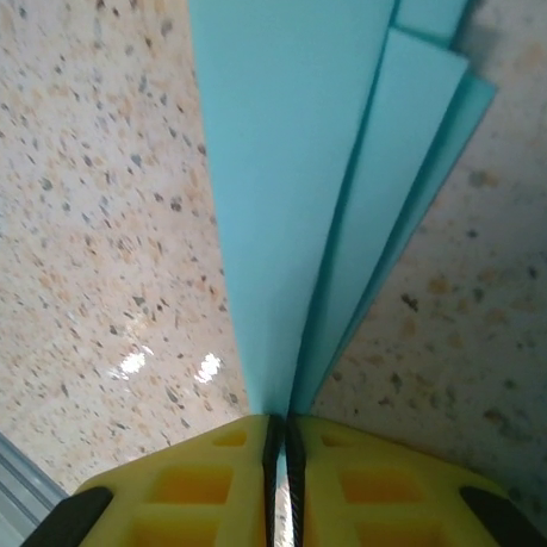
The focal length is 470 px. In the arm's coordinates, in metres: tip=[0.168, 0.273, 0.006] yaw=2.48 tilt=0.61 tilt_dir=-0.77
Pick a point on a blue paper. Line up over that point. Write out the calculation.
Blue paper: at (420, 75)
Going straight down, the gripper lands at: (283, 439)
Gap right in the image ≈ 0.021 m
Gap up in the image ≈ 0.067 m
Image right, in the arm's axes = (cos(yaw), sin(yaw)) = (cos(2.48), sin(2.48)) = (-0.789, 0.614)
Image up, in the arm's axes = (-sin(yaw), cos(yaw)) = (-0.614, -0.789)
Move = gap right * image right + gap up * image up = 0.021 * (-0.789, 0.614) + 0.067 * (-0.614, -0.789) = (-0.058, -0.040) m
Target = tip + move = (0.168, 0.273) + (-0.058, -0.040) = (0.110, 0.233) m
Length of the move = sqrt((-0.058)^2 + (-0.040)^2) = 0.070 m
Lined up before moving (within 0.02 m)? 0.070 >= 0.02, so no
